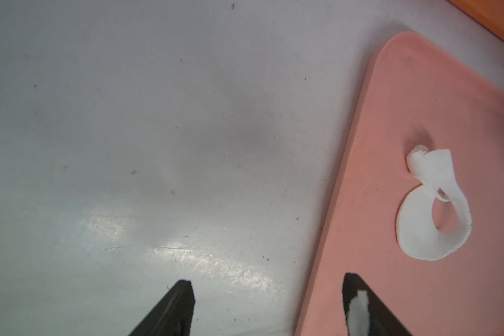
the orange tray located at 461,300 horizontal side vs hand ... Right.
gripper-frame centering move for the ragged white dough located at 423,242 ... Right 16.1 cm, down 6.5 cm.
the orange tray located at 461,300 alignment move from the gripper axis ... Right 25.1 cm, down 16.5 cm.
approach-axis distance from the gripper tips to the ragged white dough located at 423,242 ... 8.8 cm.
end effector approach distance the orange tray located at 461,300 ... 9.7 cm.
